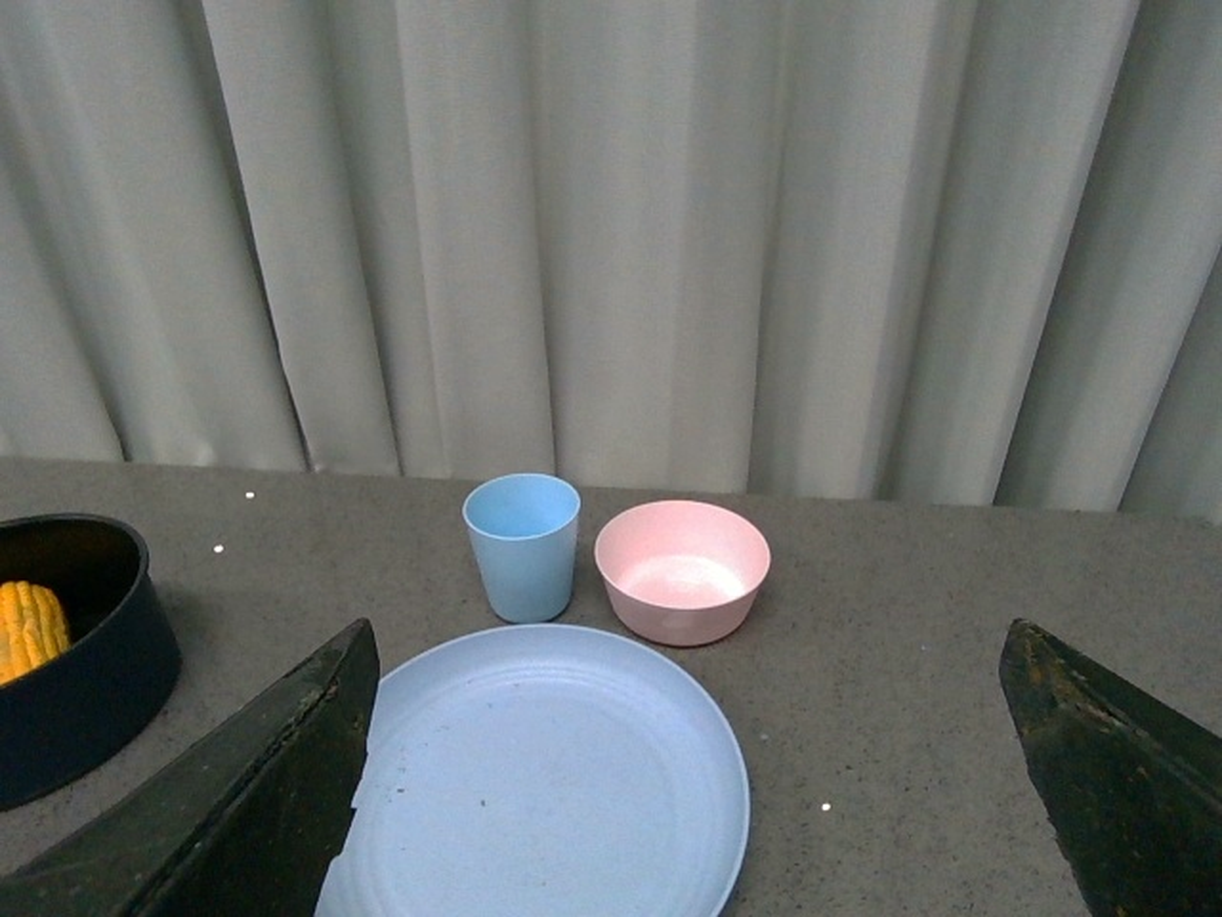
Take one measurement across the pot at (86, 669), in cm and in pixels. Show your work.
Real span ≈ 15.8 cm
Opposite edges: (91, 514), (91, 768)
Span in the image = 768 - 514 = 254 px
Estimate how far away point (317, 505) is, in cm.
66.1
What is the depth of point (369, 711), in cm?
9.8
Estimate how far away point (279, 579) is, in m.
0.574
